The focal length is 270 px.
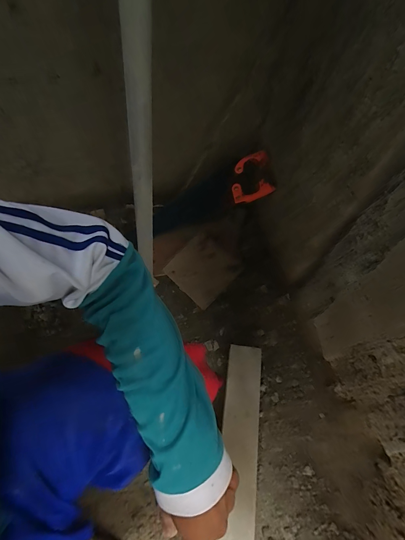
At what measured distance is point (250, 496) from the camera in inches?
20.68

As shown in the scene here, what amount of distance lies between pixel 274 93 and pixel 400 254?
52.6 centimetres

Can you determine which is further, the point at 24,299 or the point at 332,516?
the point at 332,516

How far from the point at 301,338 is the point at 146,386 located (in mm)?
523

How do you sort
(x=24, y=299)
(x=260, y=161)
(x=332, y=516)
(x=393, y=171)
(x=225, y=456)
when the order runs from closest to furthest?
(x=24, y=299) → (x=225, y=456) → (x=393, y=171) → (x=332, y=516) → (x=260, y=161)

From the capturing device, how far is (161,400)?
26.0cm

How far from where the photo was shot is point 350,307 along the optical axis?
0.458 m

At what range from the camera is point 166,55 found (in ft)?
1.601

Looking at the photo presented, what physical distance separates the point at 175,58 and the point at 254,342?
644mm

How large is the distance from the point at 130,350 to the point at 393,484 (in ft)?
1.549

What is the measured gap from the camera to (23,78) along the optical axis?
1.396ft

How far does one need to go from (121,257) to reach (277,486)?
596 mm

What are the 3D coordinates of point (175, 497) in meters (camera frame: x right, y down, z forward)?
(-0.025, 0.208, 0.250)

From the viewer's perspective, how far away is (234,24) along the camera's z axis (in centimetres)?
57.1

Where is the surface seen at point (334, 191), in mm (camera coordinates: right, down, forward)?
(235, -140, 487)

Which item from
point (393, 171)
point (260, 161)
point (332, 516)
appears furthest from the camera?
point (260, 161)

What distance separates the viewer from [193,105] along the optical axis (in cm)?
69.6

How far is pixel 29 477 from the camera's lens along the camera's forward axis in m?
0.311

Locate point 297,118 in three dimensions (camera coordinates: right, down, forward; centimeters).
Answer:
(20.5, -32.8, 59.1)

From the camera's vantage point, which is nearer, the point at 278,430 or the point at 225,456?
the point at 225,456

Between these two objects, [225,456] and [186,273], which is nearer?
[225,456]

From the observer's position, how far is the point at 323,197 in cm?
51.7

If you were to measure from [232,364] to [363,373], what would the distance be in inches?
11.05
